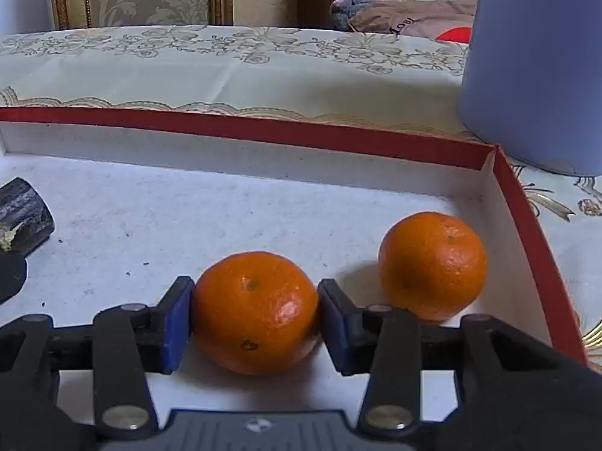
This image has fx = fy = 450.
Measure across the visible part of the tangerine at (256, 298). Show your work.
True size ≈ 4.2 cm
Edges: (256, 251), (256, 376)
Size in the image = 376 - 251 = 125 px
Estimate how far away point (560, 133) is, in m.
0.255
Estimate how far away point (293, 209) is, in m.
0.226
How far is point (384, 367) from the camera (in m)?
0.072
